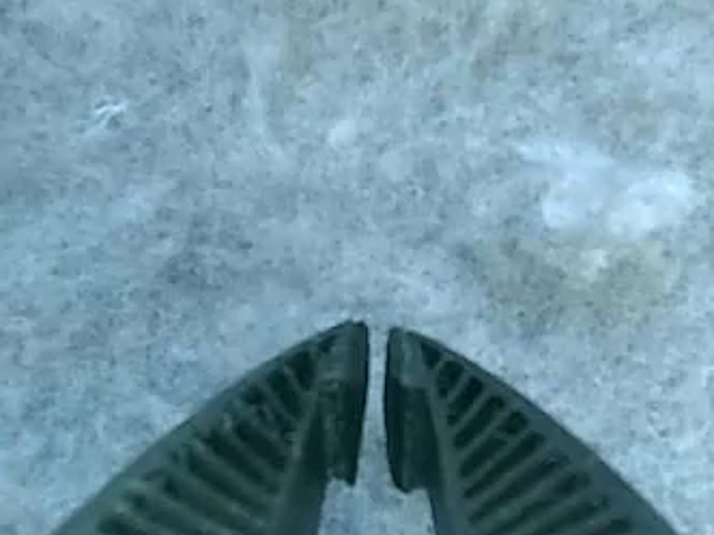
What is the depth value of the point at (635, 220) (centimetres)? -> about 13.6 cm
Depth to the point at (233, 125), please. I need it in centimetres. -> about 14.5 cm
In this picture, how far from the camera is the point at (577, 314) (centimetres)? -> about 13.6 cm
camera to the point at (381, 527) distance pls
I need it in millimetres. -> about 138 mm
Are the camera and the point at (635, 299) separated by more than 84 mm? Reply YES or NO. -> YES
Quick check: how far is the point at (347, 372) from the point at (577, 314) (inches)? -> about 1.5 in
